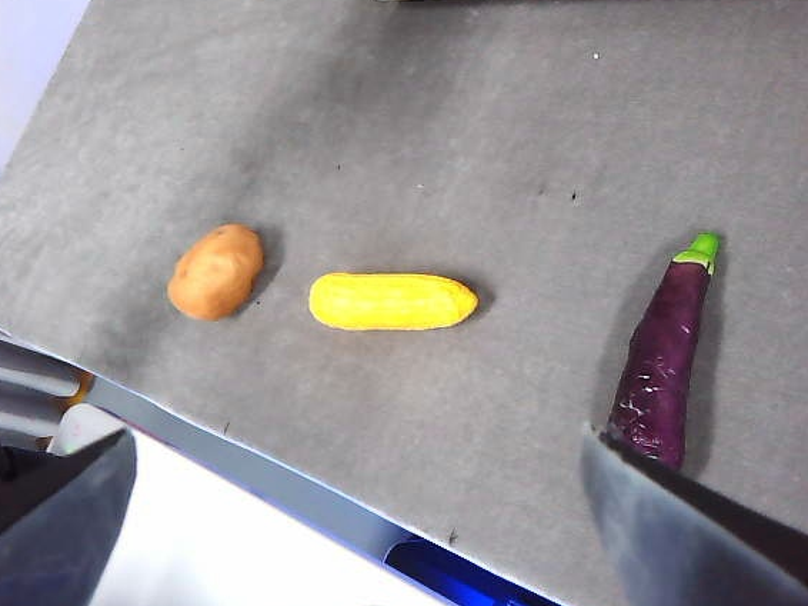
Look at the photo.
<question>Which is closer to the hand's fingertips, the orange-brown vegetable or the corn? Tell me briefly.</question>
<answer>The corn is closer.</answer>
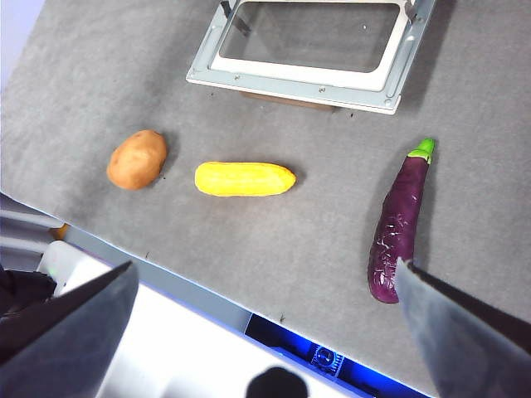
<question>Which is closer to the hand's fingertips, the rounded orange-brown vegetable or the yellow corn cob? Tell me briefly.</question>
<answer>The yellow corn cob is closer.</answer>
